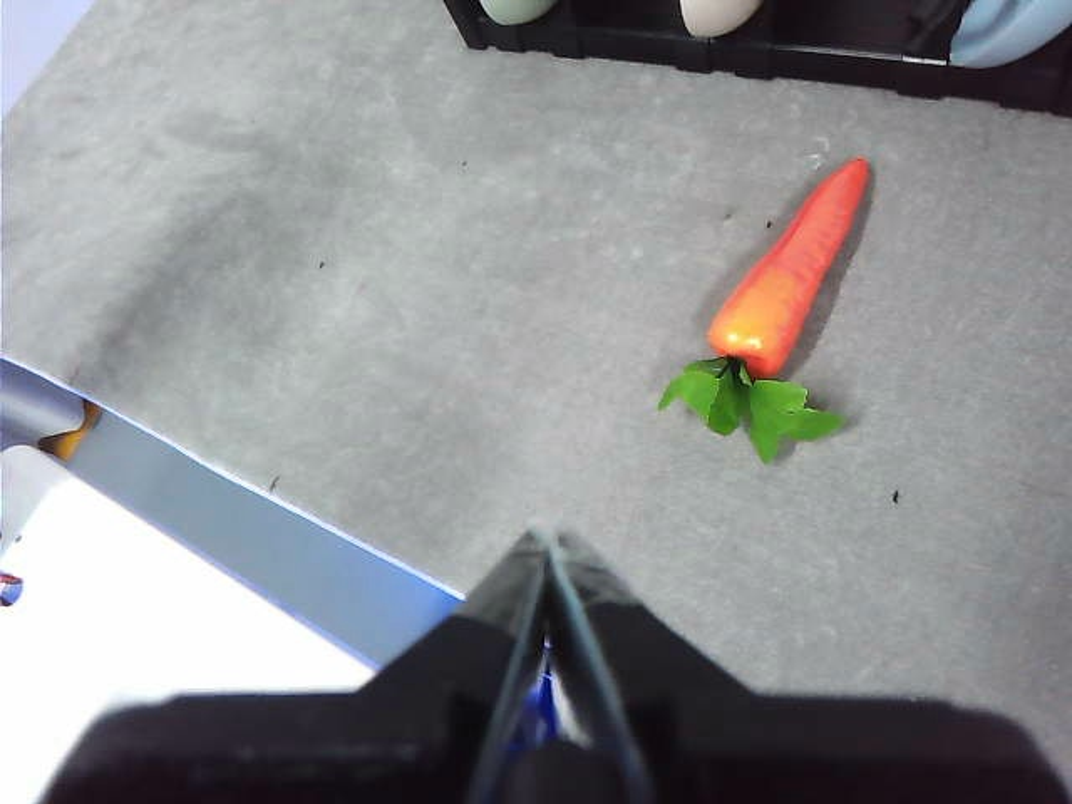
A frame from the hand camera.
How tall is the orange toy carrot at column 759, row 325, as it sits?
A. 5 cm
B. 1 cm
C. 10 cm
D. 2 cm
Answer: A.
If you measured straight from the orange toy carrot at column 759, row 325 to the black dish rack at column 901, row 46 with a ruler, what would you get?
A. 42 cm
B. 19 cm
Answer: B.
